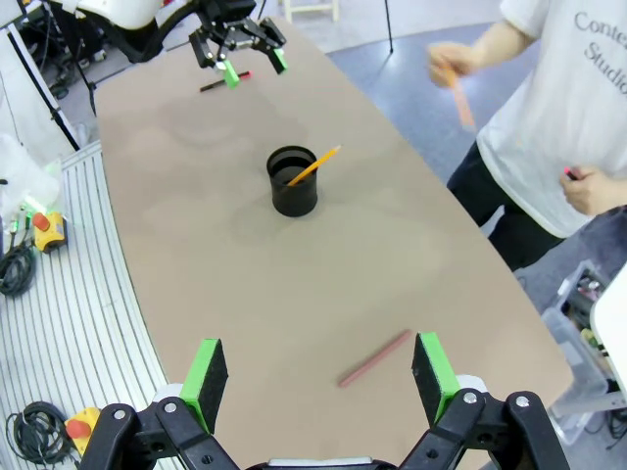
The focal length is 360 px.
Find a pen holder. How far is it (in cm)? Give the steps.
Pixel: (295, 201)
Opposite edges: (290, 146), (292, 216)
Size in the image = √((292 − 290)² + (216 − 146)²) = 70 px
Real size ≈ 12.1 cm
Distance = focal length × real size ÷ size in the image = 360 × 12.1 ÷ 70 = 62.2 cm
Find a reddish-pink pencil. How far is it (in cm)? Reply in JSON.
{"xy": [404, 337], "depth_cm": 53.3}
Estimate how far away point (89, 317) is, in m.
0.677
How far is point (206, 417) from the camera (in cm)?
10.3
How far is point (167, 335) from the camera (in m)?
0.537
